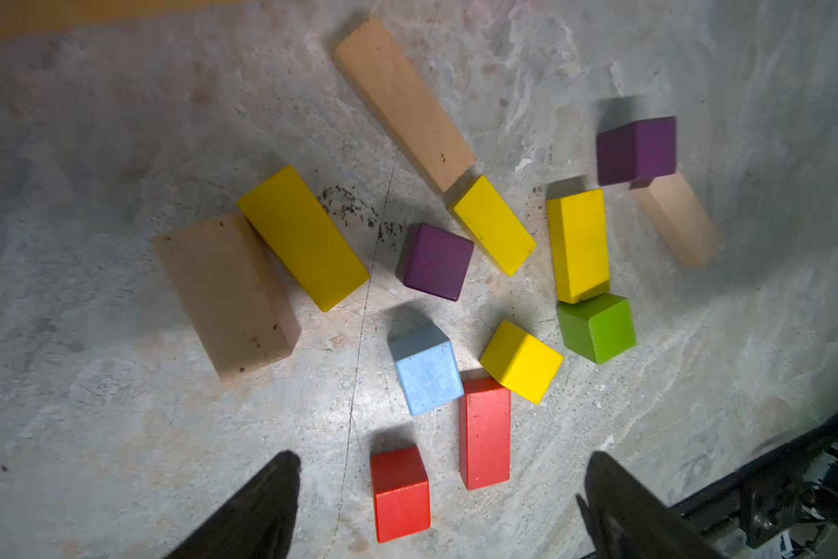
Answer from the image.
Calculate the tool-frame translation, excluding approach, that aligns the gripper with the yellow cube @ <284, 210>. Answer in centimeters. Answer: left: 7.1 cm, up: 5.2 cm
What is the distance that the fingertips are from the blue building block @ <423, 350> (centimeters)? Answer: about 6.4 cm
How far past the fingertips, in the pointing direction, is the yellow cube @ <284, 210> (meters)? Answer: about 0.078 m
